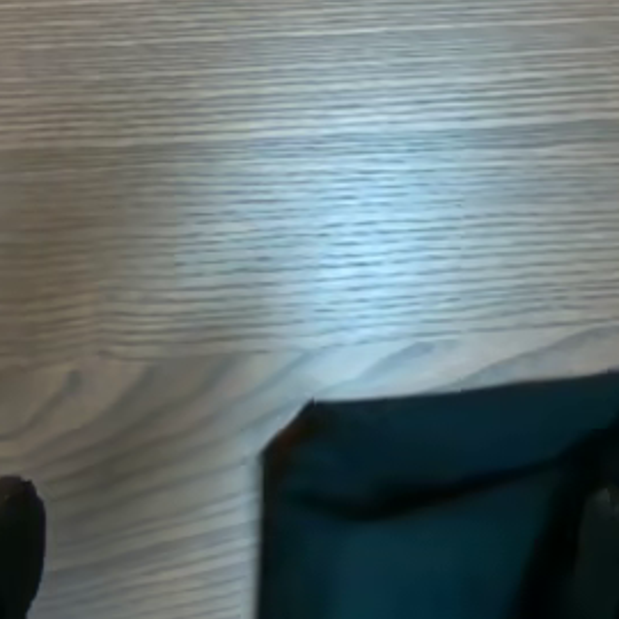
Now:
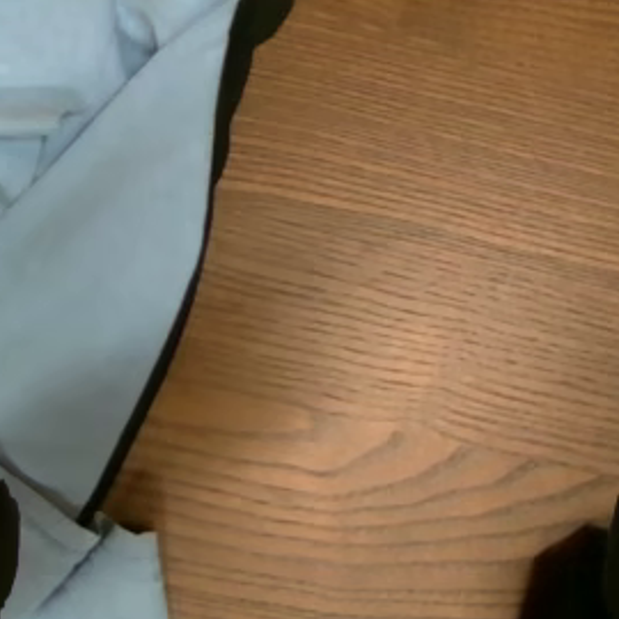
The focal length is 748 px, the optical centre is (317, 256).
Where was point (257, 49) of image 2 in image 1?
out of view
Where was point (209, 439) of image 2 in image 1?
out of view
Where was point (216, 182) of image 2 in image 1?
out of view
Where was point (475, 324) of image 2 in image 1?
[126, 236]
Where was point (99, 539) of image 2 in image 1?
out of view
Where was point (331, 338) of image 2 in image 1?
out of view
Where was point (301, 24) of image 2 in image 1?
out of view
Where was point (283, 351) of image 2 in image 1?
out of view
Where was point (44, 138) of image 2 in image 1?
out of view
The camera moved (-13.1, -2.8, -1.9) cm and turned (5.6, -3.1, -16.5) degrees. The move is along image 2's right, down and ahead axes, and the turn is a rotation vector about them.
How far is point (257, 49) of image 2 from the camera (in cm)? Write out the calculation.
In image 1: out of view, so can't triangulate
Depth ≈ 32.9 cm
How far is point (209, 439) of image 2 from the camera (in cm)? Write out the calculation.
In image 1: out of view, so can't triangulate
Depth ≈ 31.6 cm
